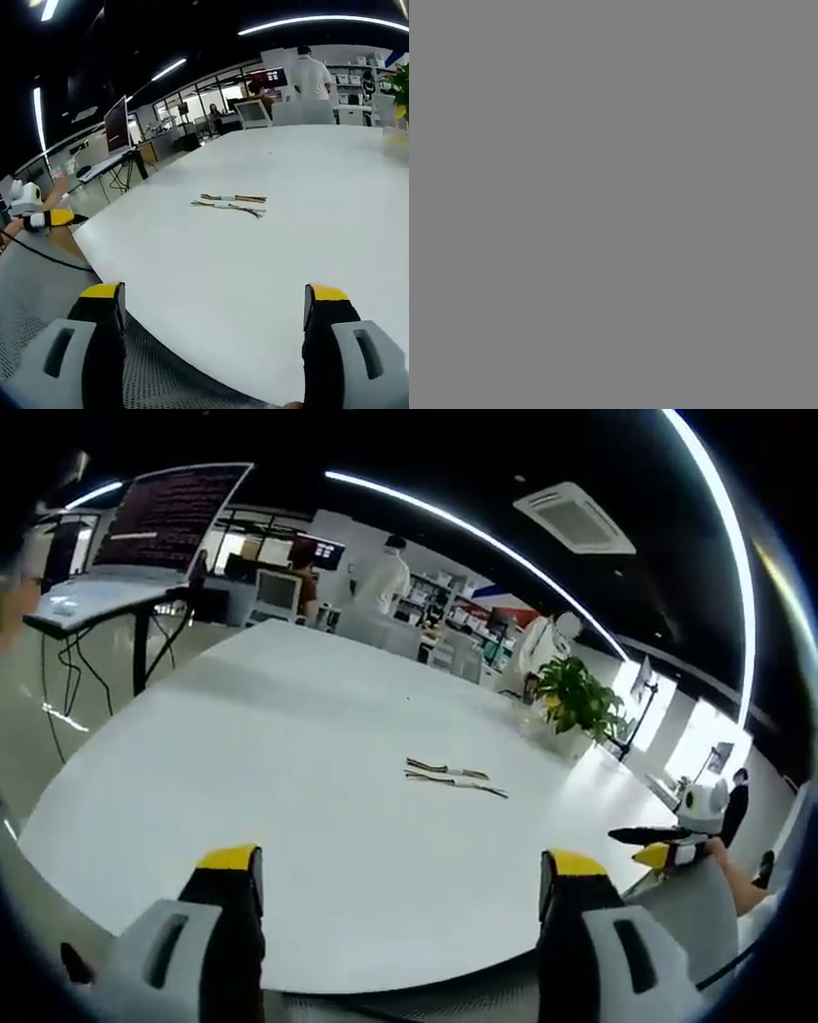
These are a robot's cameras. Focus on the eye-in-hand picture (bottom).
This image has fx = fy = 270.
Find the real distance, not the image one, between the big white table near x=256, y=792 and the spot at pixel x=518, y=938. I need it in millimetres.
290
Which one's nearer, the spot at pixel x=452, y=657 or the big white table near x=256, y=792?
big white table near x=256, y=792
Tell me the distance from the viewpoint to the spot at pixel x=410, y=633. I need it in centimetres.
136.5
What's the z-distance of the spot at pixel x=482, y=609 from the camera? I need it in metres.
5.251
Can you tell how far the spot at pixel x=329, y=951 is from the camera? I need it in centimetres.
12.9
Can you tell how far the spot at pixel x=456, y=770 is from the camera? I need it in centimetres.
43.6
